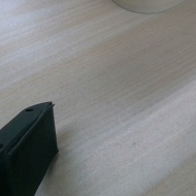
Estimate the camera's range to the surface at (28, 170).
Roughly 7.2 centimeters.
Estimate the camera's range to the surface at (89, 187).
Roughly 9.8 centimeters.
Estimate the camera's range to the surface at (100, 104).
Roughly 11.7 centimeters.
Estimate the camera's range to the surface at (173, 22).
Roughly 14.1 centimeters.
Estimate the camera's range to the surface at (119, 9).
Roughly 15.0 centimeters.
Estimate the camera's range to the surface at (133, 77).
Roughly 12.3 centimeters.
